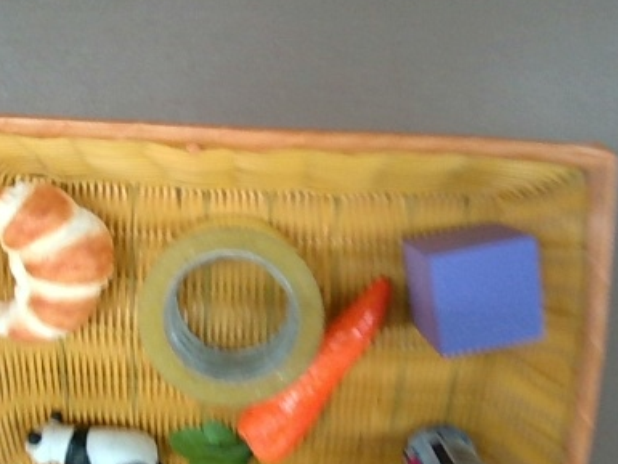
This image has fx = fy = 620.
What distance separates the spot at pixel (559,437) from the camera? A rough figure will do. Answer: The spot at pixel (559,437) is at a depth of 386 mm.
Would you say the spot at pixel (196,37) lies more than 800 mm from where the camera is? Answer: nope
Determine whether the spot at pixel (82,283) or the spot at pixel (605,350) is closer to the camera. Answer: Of the spot at pixel (82,283) and the spot at pixel (605,350), nearest the camera position is the spot at pixel (82,283).
